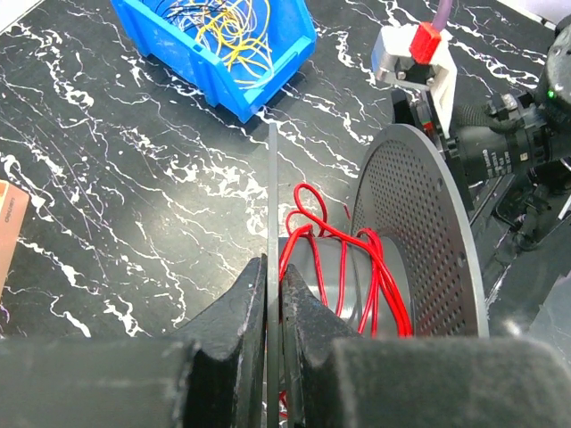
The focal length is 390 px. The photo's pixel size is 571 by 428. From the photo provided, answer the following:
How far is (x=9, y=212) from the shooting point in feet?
1.502

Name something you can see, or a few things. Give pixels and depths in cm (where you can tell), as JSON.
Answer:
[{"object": "black perforated plastic spool", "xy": [416, 241], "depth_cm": 16.2}, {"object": "thin red wire cables", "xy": [343, 271]}]

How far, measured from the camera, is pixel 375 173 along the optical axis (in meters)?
0.223

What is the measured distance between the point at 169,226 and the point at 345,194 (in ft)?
0.756

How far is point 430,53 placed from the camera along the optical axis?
0.794ft

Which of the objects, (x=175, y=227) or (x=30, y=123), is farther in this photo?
(x=30, y=123)

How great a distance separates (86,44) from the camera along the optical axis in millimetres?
573

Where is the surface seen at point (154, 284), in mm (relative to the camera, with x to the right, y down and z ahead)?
(-158, 86, 463)

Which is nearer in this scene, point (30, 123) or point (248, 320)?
point (248, 320)

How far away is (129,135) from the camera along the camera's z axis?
52.5 cm

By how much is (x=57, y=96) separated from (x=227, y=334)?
596mm

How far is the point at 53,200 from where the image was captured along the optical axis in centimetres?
49.4

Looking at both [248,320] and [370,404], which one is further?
[248,320]

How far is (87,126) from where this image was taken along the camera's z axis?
0.529 metres

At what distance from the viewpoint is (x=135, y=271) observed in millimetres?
468

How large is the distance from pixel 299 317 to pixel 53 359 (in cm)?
6.0

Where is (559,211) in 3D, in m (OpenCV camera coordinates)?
(0.355, -0.003, 0.499)

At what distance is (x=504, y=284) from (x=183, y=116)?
47.2 centimetres
